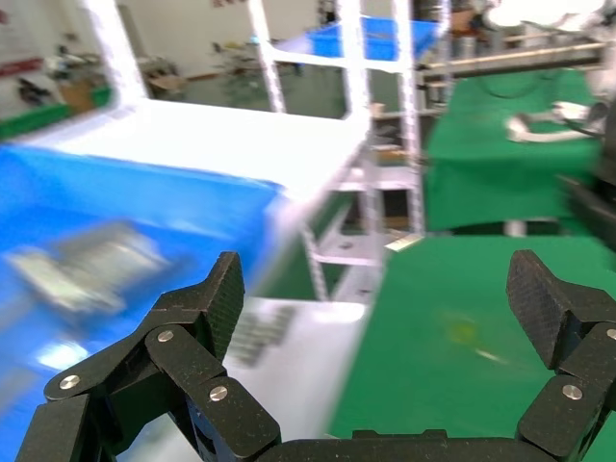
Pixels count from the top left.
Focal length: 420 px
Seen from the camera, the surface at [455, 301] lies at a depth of 682 millimeters.
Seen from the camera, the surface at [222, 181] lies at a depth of 402 millimeters.
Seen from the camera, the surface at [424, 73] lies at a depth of 2491 millimeters.
